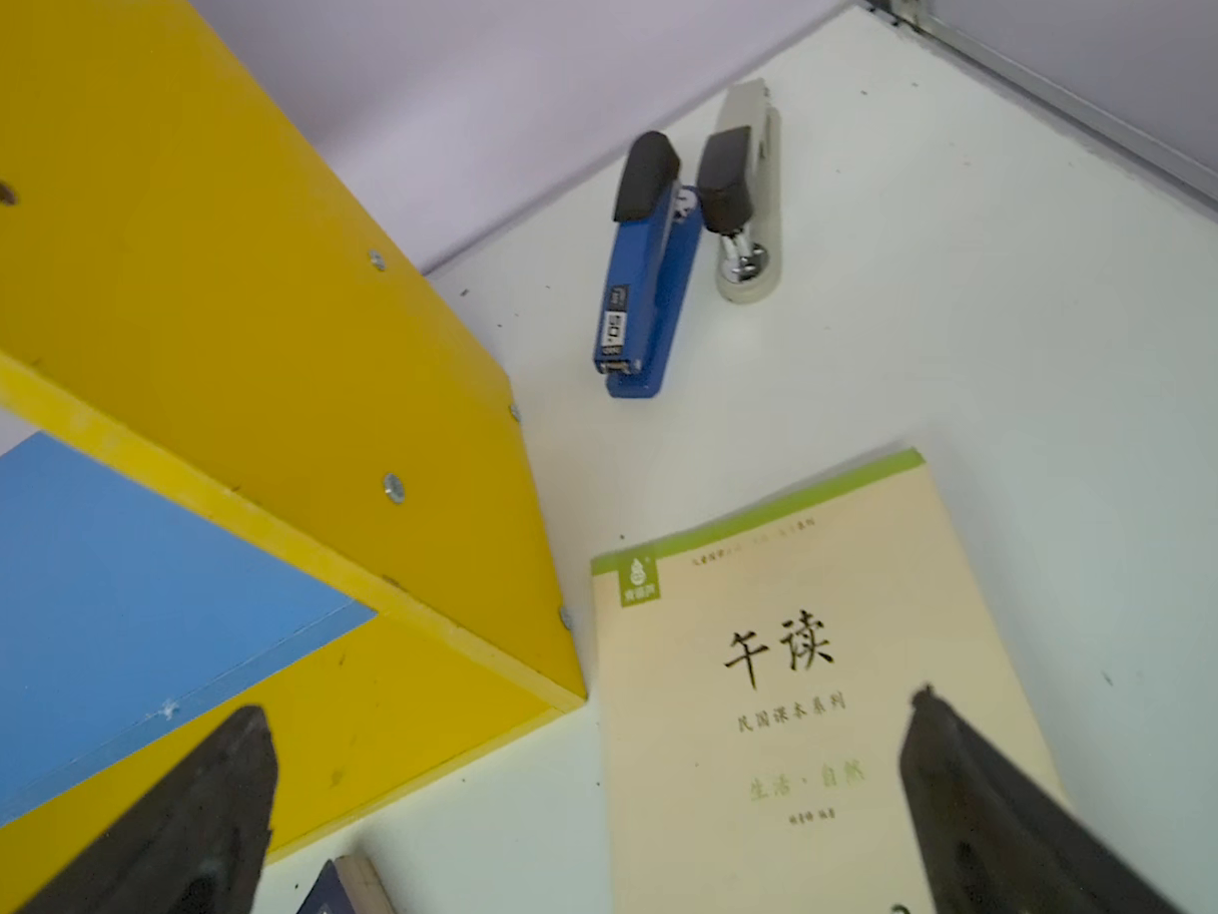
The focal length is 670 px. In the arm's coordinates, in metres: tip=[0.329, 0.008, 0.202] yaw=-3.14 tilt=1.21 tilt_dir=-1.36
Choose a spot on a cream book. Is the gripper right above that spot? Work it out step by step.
Cream book: at (782, 620)
Where the gripper would land: (858, 871)
Offset right in the image ≈ -0.010 m
Offset up in the image ≈ 0.080 m
Image right, in the arm's axes = (cos(yaw), sin(yaw)) = (cos(-3.14), sin(-3.14)) = (-1.000, -0.002)
Image up, in the arm's axes = (-sin(yaw), cos(yaw)) = (0.002, -1.000)
Move = offset right · image right + offset up · image up = -0.010 · (-1.000, -0.002) + 0.080 · (0.002, -1.000) = (0.010, -0.080) m
Goal = tip + move = (0.329, 0.008) + (0.010, -0.080) = (0.339, -0.072) m
Distance to move = √(0.010² + (-0.080)²) = 0.081 m
Lined up (within 0.02 m)? 0.081 ≥ 0.02, so no
